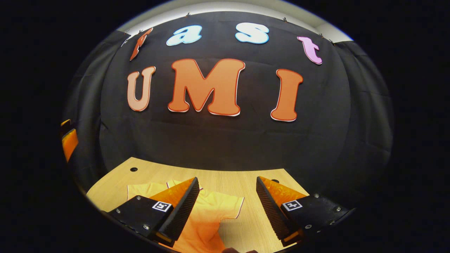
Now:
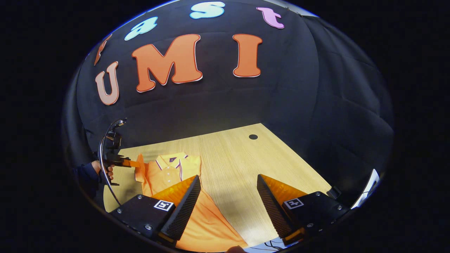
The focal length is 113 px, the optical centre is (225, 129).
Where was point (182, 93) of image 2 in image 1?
[215, 125]
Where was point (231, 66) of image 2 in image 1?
[270, 106]
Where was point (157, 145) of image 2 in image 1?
[172, 168]
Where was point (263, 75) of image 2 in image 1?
[298, 120]
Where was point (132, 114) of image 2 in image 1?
[156, 129]
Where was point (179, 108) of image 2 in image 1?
[207, 139]
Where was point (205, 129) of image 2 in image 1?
[227, 166]
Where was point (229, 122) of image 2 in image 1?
[254, 164]
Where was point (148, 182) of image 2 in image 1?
hidden
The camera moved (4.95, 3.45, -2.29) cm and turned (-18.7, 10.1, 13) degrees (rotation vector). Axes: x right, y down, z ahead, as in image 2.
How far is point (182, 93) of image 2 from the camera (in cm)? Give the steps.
In image 1: (215, 125)
Lens distortion: too large to triangulate
Estimated depth ~ 50.2 cm
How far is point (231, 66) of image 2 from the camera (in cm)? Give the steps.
In image 1: (270, 106)
Lens distortion: too large to triangulate
Estimated depth ~ 47.2 cm
